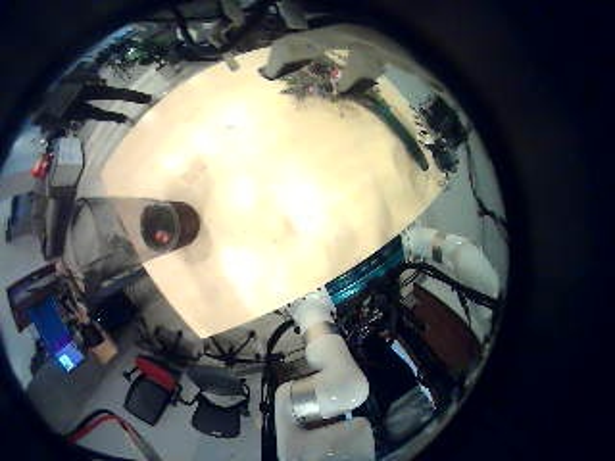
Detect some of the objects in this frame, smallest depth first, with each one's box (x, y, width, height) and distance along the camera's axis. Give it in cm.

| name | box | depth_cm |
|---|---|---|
| black office chair | [202, 330, 59, 37] | 131.1 |
| black office chair | [136, 317, 66, 52] | 159.3 |

